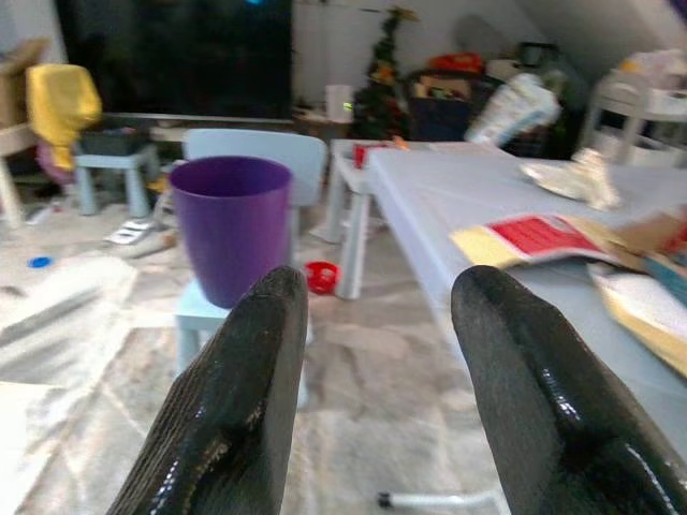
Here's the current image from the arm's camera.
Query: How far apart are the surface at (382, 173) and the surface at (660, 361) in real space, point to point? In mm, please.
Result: Estimated: 389 mm.
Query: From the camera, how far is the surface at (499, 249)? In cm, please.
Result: Looks like 35.3 cm.
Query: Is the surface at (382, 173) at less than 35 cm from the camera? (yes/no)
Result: no
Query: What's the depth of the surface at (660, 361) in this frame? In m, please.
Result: The camera is 0.262 m from the surface at (660, 361).
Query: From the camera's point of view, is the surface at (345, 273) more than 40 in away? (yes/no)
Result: yes
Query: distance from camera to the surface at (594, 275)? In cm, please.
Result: The depth is 34.2 cm.
